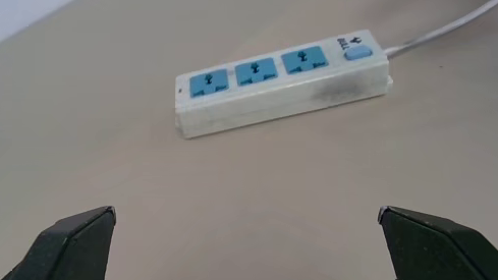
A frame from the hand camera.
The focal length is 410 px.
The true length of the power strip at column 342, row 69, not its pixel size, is 7 inches.
